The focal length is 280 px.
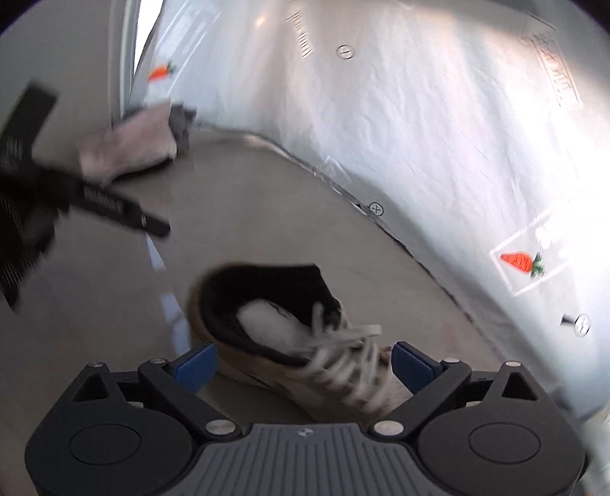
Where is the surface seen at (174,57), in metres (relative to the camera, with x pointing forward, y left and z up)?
(0.398, 0.262, 0.434)

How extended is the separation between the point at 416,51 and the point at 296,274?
16.57 inches

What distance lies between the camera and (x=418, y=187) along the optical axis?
0.429 m

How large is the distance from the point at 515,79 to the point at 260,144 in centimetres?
53.2

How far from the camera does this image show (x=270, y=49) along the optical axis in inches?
17.66

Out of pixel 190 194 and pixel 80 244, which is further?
pixel 190 194

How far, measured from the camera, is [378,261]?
0.408 metres

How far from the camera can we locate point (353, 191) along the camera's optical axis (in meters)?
0.508

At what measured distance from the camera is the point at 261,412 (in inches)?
9.30

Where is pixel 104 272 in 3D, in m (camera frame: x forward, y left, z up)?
(0.292, 0.251, 0.006)

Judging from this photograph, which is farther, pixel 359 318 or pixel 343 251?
pixel 343 251

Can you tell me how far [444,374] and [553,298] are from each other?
0.378 metres

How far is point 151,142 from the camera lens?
43.6 cm

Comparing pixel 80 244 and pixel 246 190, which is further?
pixel 246 190

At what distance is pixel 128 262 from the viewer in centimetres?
31.1

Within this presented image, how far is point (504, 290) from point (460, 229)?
0.118 m

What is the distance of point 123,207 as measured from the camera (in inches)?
6.55

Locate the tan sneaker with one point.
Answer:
(290,336)
